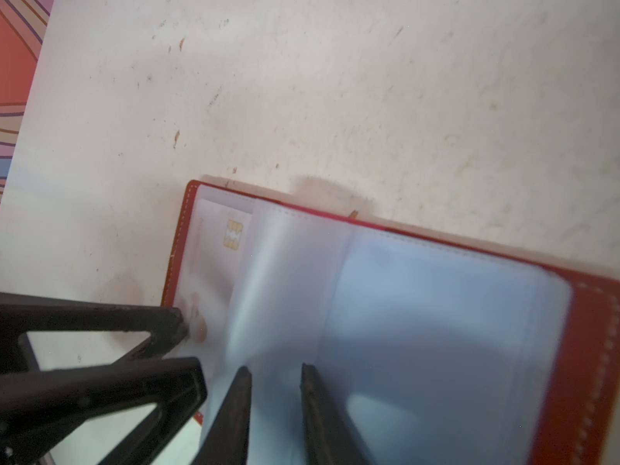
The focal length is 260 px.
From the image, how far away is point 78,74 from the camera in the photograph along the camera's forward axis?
8.99 inches

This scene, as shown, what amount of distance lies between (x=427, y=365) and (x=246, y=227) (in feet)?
0.26

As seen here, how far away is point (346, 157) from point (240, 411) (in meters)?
0.09

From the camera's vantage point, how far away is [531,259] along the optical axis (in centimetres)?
8.3

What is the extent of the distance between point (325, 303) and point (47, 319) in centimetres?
10.9

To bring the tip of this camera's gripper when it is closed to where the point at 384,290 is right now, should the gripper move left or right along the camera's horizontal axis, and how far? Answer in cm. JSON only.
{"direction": "right", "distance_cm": 3.9}

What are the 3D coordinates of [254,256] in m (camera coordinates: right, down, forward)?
(-0.025, 0.010, 0.109)

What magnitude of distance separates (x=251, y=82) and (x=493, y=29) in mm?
99

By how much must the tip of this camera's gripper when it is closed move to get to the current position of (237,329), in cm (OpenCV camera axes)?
(-1.6, -1.1, 1.5)

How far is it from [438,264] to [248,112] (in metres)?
0.11

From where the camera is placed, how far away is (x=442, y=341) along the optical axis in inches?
3.20

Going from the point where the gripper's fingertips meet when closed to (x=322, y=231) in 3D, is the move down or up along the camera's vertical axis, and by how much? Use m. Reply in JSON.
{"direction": "up", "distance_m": 0.050}

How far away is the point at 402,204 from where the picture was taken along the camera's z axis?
0.10 meters

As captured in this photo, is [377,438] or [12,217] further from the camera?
[12,217]

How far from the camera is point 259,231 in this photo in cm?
11.0

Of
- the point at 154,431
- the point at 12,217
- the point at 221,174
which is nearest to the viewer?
the point at 154,431

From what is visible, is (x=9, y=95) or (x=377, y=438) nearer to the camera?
(x=377, y=438)

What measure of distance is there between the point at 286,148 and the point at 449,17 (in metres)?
0.07

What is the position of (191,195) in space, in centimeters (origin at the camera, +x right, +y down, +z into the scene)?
(-6.4, -1.9, 13.3)

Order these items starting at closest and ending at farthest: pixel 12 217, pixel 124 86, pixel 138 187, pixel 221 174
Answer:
pixel 221 174 → pixel 138 187 → pixel 124 86 → pixel 12 217

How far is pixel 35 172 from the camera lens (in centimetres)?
24.4

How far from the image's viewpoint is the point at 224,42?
14.6cm

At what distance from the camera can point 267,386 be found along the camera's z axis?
0.10 metres

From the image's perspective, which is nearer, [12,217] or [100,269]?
[100,269]

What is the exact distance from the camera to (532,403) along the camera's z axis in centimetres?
7.3

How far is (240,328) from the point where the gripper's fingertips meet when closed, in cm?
2.4

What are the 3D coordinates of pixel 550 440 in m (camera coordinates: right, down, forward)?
(0.056, 0.046, 0.071)
